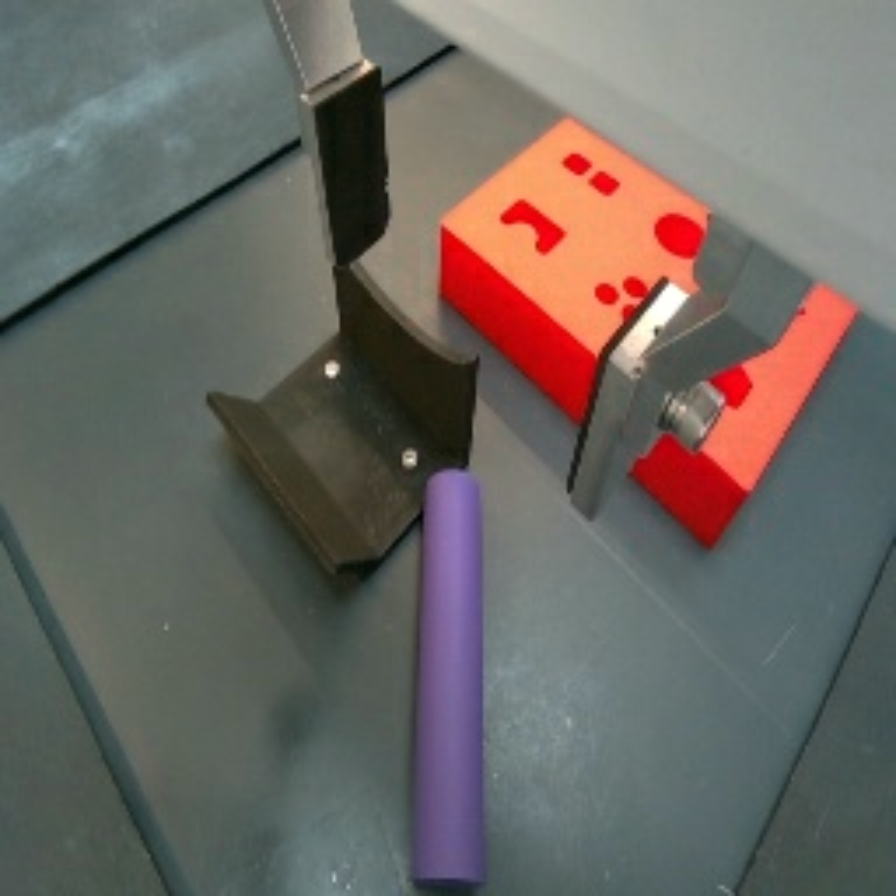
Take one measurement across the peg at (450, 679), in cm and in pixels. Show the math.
Physical size ≈ 3.0 cm
Edge pixels: (418, 679), (481, 679)
Size in pixels = 481 - 418 = 63 px
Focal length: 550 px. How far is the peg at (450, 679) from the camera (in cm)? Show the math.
Depth = focal length * physical size / size in pixels = 550 * 3.0 / 63 = 26.2 cm
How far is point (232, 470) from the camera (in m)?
0.34
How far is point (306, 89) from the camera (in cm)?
15.9
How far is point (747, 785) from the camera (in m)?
0.27
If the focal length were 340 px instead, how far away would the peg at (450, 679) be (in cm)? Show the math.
Depth = focal length * physical size / size in pixels = 340 * 3.0 / 63 = 16.2 cm
